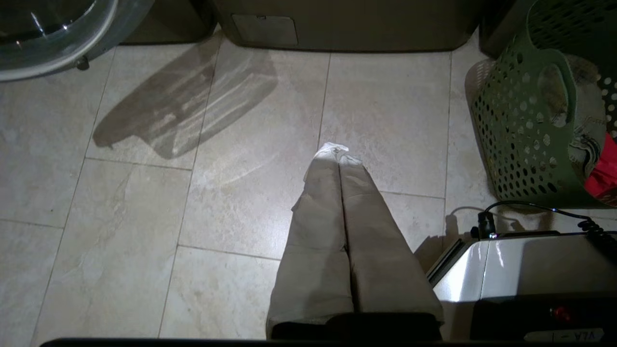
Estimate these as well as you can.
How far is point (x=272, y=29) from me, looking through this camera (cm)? 80.0 centimetres from the camera.
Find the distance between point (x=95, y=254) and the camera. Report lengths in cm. Maybe 81.8 centimetres.
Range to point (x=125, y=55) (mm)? Somewhere near 934 millimetres.
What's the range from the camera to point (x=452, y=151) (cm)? 79.1 centimetres.
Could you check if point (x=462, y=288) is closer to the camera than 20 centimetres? no
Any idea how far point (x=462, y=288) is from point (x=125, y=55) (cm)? It comes to 106.4 centimetres.
